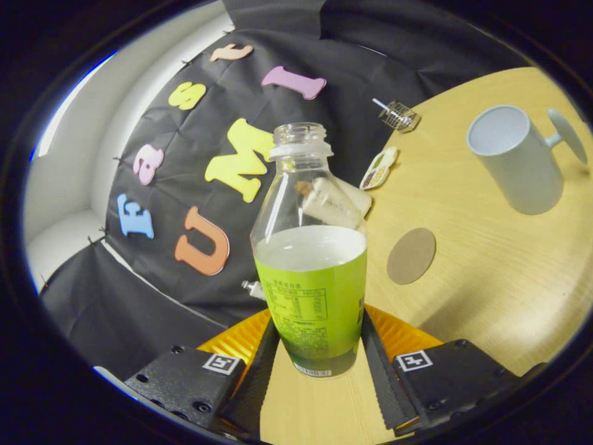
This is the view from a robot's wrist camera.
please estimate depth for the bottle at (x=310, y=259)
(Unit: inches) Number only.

3.4

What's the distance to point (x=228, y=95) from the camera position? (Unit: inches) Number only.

27.2

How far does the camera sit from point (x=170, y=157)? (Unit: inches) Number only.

30.5

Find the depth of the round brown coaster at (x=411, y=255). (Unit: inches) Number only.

10.2

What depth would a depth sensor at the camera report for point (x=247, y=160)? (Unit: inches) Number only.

29.8

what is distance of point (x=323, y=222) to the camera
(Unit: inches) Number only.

3.6

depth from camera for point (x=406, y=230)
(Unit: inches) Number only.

12.3

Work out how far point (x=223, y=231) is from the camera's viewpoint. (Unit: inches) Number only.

32.4

